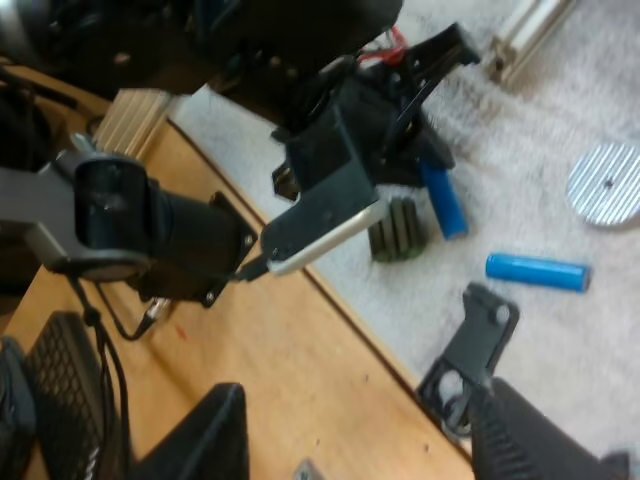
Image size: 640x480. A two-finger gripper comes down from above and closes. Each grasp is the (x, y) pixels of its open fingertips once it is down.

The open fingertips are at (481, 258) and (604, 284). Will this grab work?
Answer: Yes

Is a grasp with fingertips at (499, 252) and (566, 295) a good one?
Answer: No

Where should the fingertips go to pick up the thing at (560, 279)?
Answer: [[533, 302], [544, 244]]

